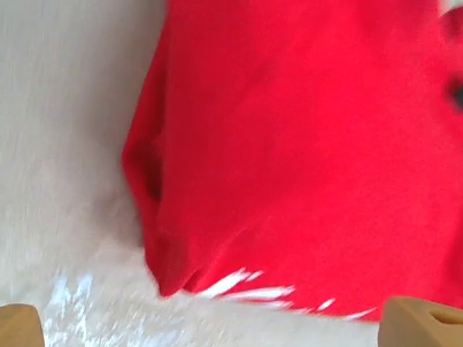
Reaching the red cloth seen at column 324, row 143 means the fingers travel 42 mm to the right, 6 mm up and 77 mm forward.
